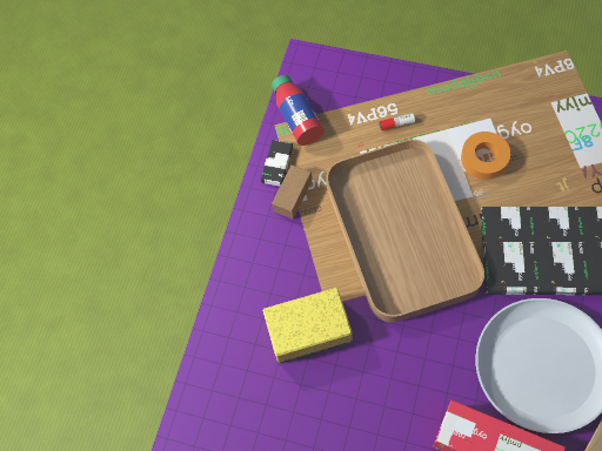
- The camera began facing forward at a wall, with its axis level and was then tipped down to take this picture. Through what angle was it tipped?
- 66°
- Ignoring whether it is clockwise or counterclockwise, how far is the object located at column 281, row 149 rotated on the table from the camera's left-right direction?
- 76°
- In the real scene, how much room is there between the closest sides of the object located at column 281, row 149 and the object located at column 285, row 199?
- 5 mm
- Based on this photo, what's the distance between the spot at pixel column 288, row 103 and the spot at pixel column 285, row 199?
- 145 mm
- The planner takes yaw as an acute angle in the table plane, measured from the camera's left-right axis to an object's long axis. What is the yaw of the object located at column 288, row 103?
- 65°
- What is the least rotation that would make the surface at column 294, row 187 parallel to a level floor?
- 1°
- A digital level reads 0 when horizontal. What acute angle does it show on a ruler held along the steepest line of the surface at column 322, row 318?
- 0°
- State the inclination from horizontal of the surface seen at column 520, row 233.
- 0°
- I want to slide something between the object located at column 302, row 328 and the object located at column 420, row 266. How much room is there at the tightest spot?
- 35 mm
